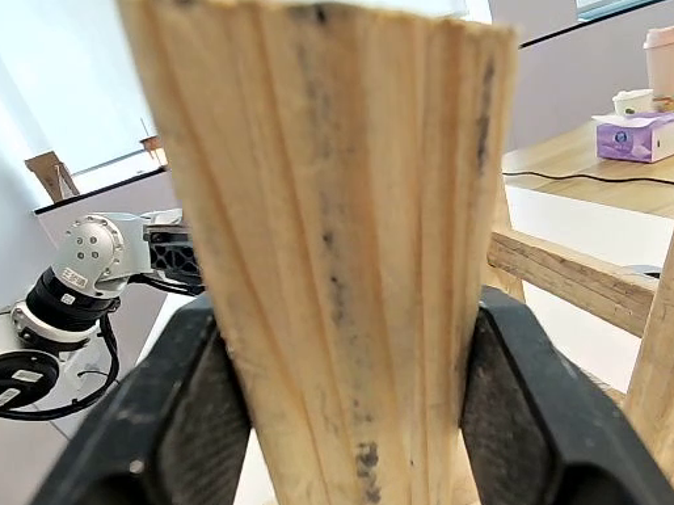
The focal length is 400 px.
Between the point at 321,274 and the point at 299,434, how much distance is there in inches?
1.28

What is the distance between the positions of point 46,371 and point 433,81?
1.395ft

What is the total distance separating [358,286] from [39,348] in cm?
40.1

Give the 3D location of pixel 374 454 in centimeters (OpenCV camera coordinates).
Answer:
(0.7, 3.8, 7.3)

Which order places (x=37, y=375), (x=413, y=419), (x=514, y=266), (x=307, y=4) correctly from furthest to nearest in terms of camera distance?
(x=37, y=375) > (x=514, y=266) > (x=413, y=419) > (x=307, y=4)

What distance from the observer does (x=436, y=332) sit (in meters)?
0.067

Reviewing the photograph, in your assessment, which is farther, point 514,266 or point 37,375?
point 37,375

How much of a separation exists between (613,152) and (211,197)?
88.1 cm

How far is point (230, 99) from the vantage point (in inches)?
2.17

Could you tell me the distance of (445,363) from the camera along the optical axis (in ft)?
0.230

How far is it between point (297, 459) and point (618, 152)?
863 mm

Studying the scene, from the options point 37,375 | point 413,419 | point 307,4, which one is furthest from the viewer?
point 37,375

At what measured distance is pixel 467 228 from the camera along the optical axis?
63mm

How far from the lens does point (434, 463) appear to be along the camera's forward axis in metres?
0.079

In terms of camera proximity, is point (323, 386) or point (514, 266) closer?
point (323, 386)

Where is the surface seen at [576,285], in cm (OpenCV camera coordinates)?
(10.6, 1.5, 17.4)

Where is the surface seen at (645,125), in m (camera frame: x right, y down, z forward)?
(0.516, -0.212, 0.666)

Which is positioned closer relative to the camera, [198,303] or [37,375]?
[198,303]

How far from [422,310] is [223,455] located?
4.2 cm

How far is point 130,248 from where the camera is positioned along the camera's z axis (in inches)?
13.43

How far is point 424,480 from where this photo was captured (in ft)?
0.259

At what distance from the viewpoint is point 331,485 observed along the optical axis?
0.076 metres

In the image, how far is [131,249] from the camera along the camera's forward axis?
1.119 ft
